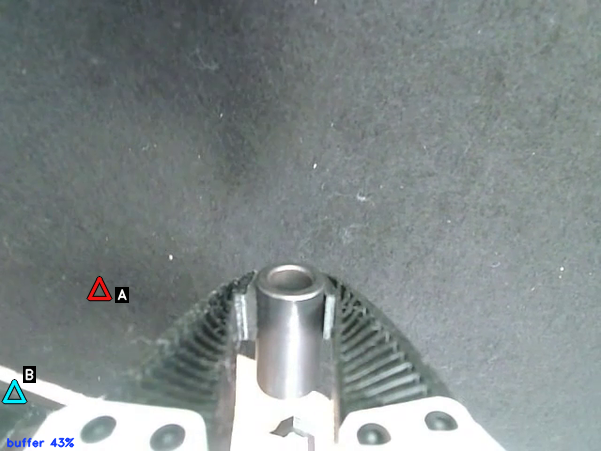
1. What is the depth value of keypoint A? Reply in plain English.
Approximately 0.186 m.
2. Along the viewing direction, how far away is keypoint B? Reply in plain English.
Looks like 0.203 m.
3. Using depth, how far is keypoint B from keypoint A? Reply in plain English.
About 0.074 m.
